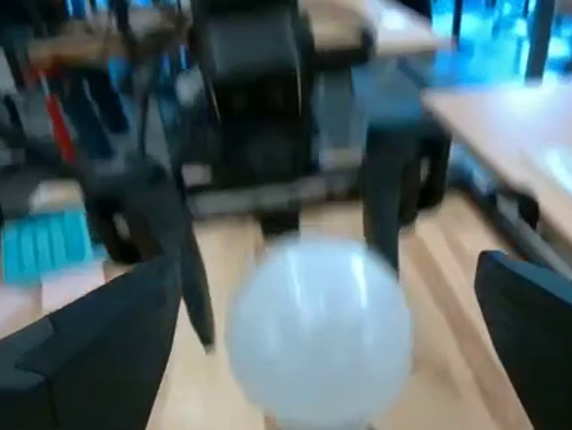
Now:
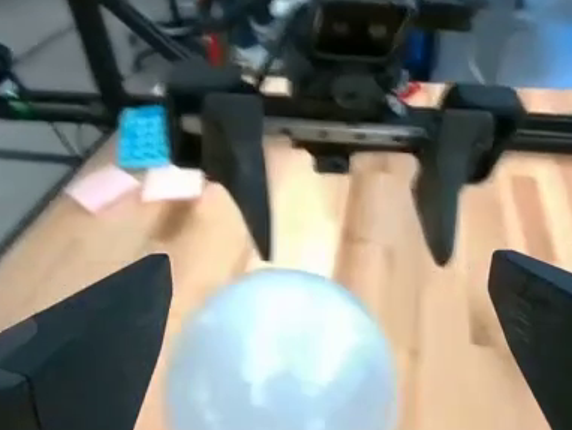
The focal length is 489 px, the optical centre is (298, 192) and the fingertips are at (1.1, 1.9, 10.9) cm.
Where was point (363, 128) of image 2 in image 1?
[293, 182]
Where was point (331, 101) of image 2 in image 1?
[250, 168]
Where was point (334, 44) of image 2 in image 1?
[236, 115]
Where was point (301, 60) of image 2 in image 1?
[212, 135]
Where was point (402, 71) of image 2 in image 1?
[311, 122]
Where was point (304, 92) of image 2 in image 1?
[225, 162]
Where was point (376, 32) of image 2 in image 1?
[274, 96]
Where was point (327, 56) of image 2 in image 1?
[234, 125]
